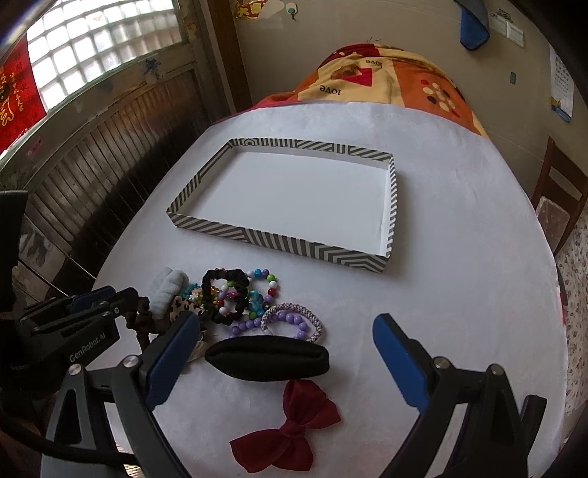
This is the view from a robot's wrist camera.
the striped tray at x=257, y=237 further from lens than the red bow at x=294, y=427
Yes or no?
Yes
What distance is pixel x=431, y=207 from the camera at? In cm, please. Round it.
31 centimeters from the camera.
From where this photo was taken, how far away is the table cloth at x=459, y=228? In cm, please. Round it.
Depth: 28 centimeters.
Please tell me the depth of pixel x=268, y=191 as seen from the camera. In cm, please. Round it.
Pixel x=268, y=191 sits about 36 centimeters away.
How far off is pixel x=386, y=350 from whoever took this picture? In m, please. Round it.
It's roughly 0.09 meters from the lens.
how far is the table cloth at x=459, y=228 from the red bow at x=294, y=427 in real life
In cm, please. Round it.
35 centimeters
